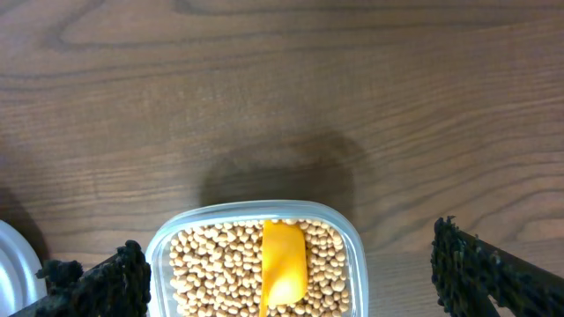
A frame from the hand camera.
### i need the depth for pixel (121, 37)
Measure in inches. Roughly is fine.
It's about 11 in away.

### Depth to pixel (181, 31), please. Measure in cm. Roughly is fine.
Close to 27 cm.

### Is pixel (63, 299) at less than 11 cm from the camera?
Yes

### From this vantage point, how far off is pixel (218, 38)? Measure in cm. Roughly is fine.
Estimated at 27 cm.

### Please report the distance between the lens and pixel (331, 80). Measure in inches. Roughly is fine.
The depth is 10 in.

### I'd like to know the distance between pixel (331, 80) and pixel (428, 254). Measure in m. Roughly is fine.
About 0.19 m apart.

